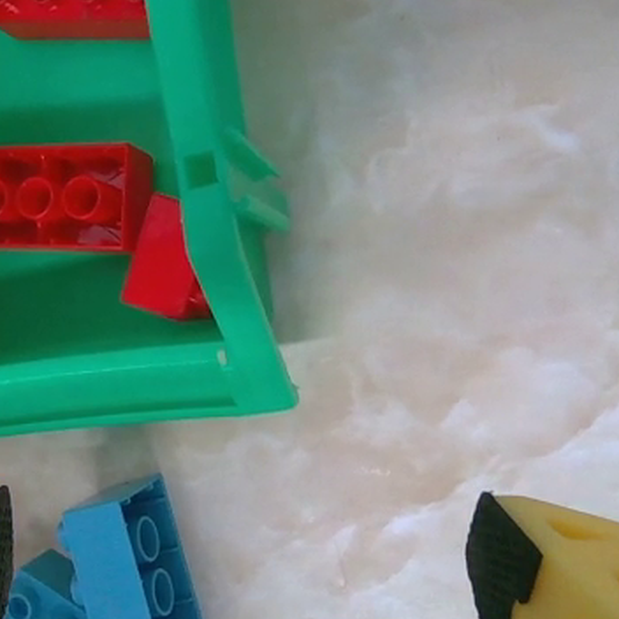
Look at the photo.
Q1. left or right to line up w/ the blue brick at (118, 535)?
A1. left

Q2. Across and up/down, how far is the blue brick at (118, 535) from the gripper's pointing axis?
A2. left: 3.3 centimetres; down: 7.9 centimetres

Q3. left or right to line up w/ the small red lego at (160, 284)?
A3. left

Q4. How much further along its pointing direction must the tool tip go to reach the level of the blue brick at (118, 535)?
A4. 7.3 centimetres

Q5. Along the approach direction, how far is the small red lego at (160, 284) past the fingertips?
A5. 10.1 centimetres

